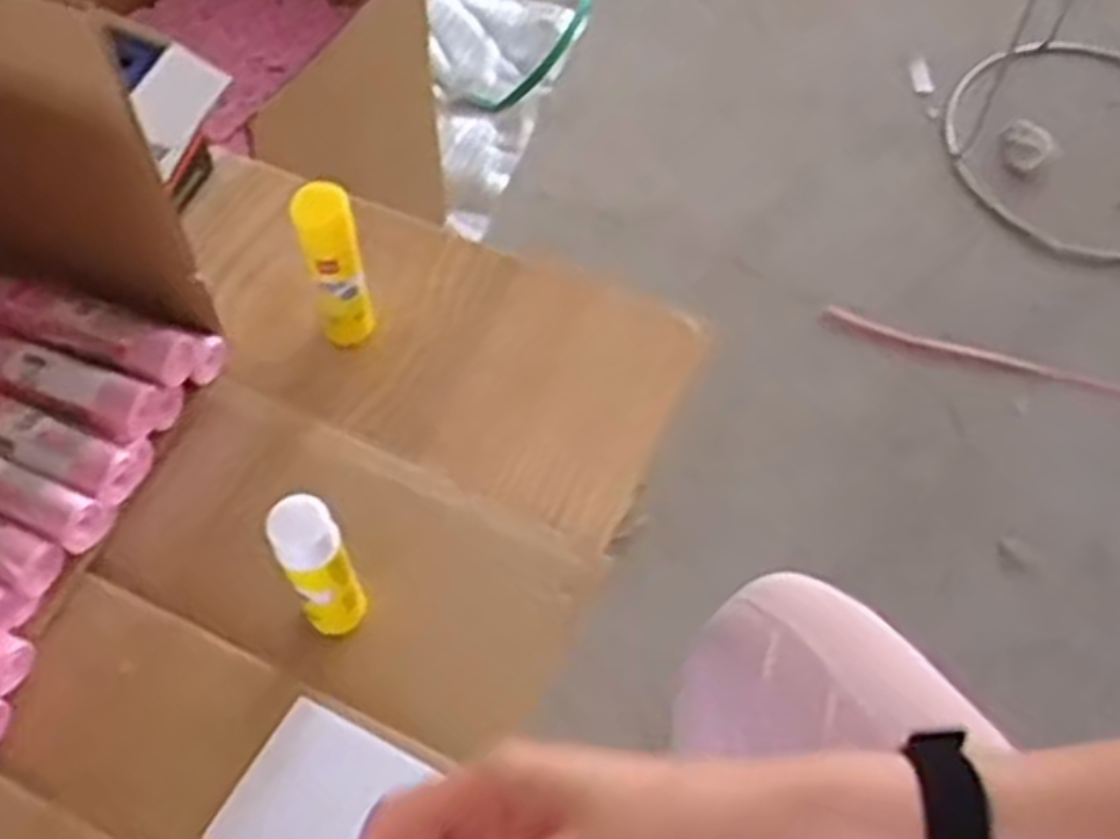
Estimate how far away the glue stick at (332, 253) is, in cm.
69.7
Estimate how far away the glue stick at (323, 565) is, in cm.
60.2
